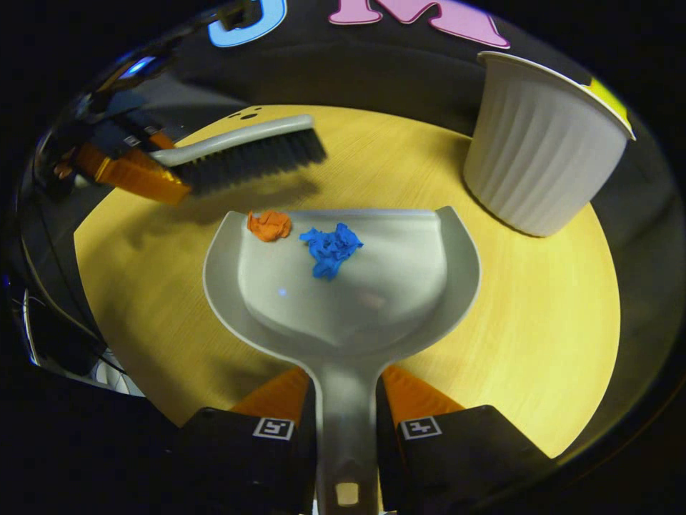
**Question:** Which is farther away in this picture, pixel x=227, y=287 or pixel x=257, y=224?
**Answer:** pixel x=257, y=224

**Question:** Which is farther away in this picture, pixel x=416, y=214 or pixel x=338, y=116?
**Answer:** pixel x=338, y=116

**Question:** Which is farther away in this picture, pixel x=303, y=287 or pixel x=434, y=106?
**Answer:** pixel x=434, y=106

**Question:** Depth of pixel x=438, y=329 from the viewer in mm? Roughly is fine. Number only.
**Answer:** 128

